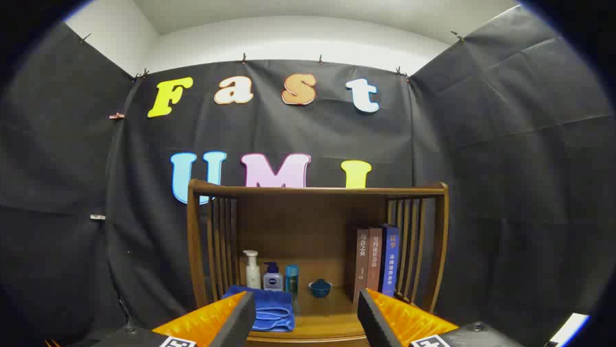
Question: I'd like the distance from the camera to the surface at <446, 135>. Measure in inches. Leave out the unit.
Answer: 42.2

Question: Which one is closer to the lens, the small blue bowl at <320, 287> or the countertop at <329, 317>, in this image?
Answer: countertop

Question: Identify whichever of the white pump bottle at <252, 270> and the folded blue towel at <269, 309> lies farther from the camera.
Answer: white pump bottle

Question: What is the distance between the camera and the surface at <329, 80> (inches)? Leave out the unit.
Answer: 52.7

